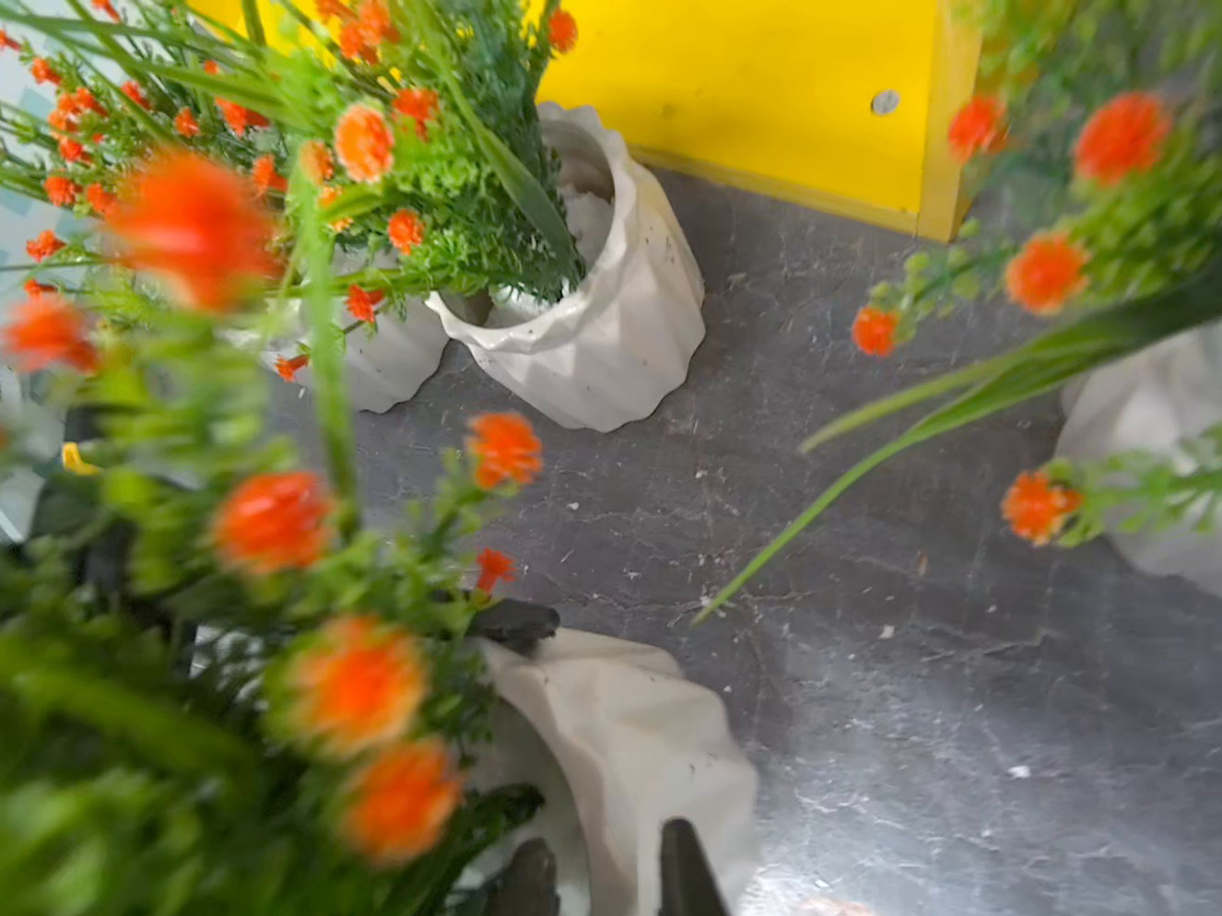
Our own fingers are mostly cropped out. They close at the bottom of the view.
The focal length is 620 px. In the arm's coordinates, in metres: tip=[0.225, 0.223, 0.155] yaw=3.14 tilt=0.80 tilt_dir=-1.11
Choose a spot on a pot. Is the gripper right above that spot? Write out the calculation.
Pot: at (592, 358)
Spot straight below the gripper: (763, 777)
Gap right in the picture ≈ -0.040 m
Gap up in the picture ≈ 0.133 m
Picture right, in the arm's axes = (cos(yaw), sin(yaw)) = (cos(3.14), sin(3.14)) = (-1.000, 0.002)
Picture up, in the arm's axes = (-sin(yaw), cos(yaw)) = (-0.002, -1.000)
Move = gap right × picture right + gap up × picture up = -0.040 × (-1.000, 0.002) + 0.133 × (-0.002, -1.000) = (0.040, -0.133) m
Target = tip + move = (0.225, 0.223) + (0.040, -0.133) = (0.265, 0.090) m
Distance to move = √(0.040² + (-0.133)²) = 0.139 m
Lined up (within 0.02 m)? 0.139 ≥ 0.02, so no
